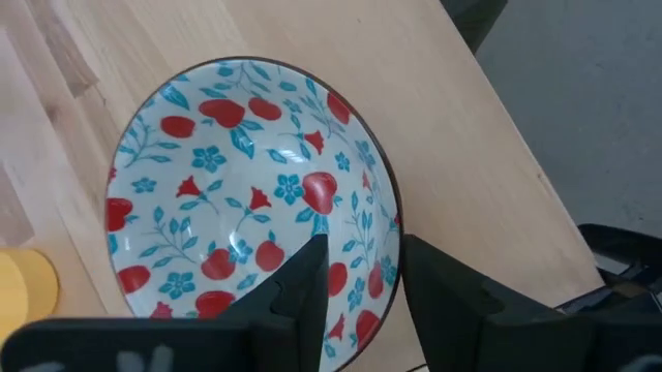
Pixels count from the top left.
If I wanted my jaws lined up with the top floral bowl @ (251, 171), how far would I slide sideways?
The horizontal offset in the image from the tool tip to the top floral bowl @ (251, 171) is 48 millimeters to the left.
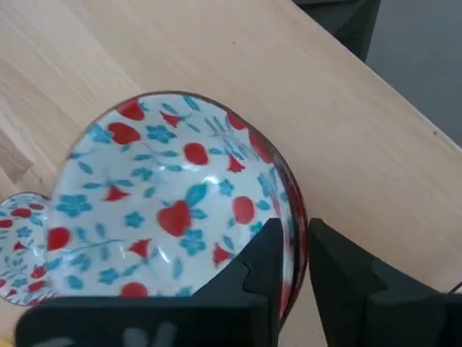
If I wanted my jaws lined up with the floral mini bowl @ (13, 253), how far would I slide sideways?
The horizontal offset in the image from the tool tip to the floral mini bowl @ (13, 253) is 303 millimeters to the left.
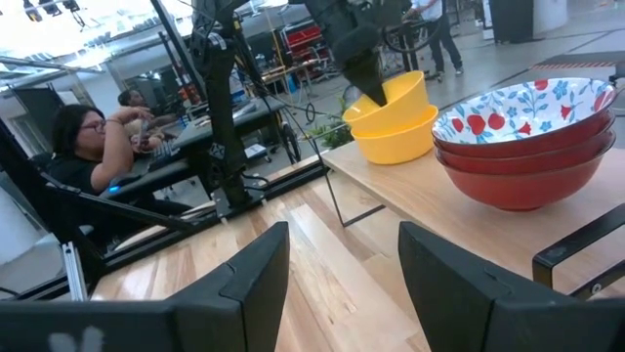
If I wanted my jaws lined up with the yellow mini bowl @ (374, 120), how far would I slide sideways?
The horizontal offset in the image from the tool tip to the yellow mini bowl @ (374, 120) is 67 millimeters to the right.
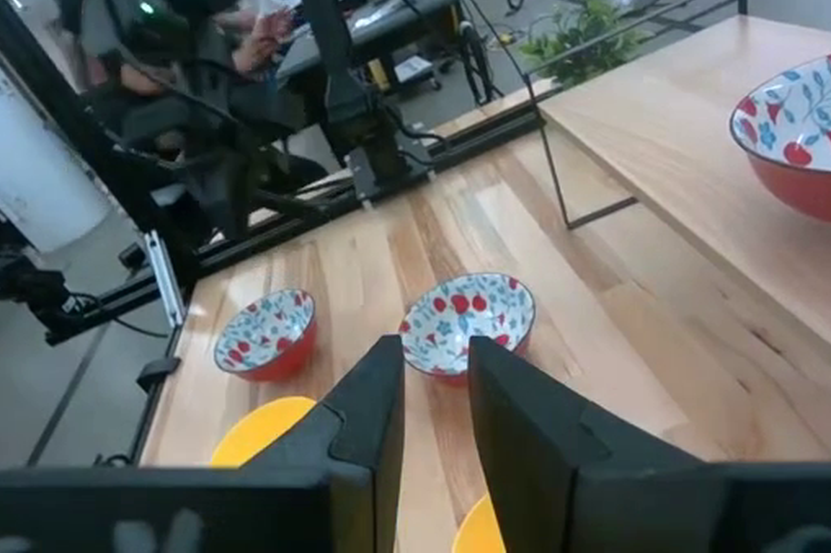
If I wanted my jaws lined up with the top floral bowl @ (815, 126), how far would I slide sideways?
The horizontal offset in the image from the tool tip to the top floral bowl @ (815, 126) is 214 millimeters to the right.
